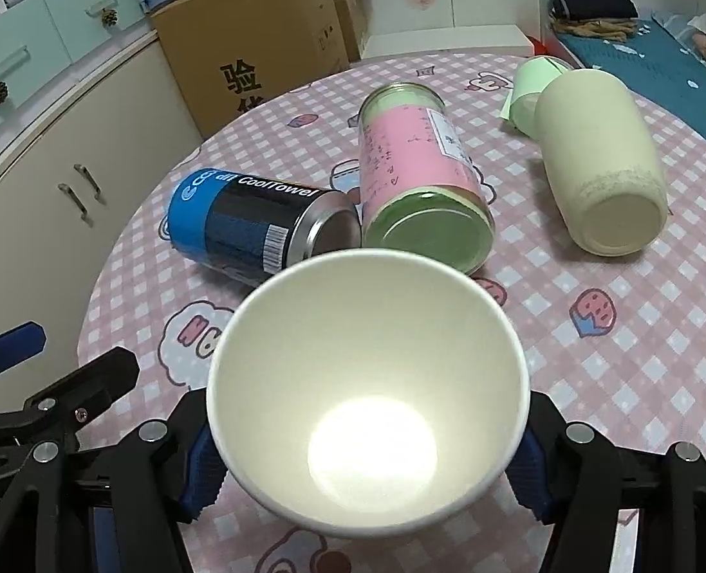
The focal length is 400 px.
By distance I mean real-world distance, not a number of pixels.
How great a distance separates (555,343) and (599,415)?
45 mm

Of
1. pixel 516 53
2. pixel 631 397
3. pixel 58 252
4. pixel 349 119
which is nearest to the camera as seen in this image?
pixel 631 397

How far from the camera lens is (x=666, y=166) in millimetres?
233

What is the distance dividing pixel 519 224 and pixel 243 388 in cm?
20.4

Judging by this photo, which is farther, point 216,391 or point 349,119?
point 349,119

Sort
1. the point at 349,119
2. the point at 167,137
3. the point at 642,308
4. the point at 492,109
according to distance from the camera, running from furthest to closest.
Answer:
the point at 167,137 → the point at 349,119 → the point at 492,109 → the point at 642,308

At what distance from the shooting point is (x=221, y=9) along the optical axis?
0.792 meters

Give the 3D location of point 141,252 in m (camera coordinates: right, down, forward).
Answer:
(-0.182, -0.026, 0.308)

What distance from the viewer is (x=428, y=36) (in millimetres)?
1310

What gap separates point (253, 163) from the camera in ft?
1.157

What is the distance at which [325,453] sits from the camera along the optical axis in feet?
0.339

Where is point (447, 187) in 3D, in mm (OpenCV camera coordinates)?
(44, -45, 176)

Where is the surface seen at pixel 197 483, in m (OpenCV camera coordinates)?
(-0.033, 0.042, 0.072)

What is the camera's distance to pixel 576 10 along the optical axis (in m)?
0.971

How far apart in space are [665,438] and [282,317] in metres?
0.179

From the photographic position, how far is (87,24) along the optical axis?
0.718 m

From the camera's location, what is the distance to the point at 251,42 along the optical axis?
875 mm

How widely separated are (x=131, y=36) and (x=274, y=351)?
1.282 metres

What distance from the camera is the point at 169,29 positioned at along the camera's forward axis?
0.844 m

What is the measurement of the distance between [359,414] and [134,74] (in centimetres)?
111.1

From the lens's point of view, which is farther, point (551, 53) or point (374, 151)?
point (551, 53)

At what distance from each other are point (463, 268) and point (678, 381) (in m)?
0.135
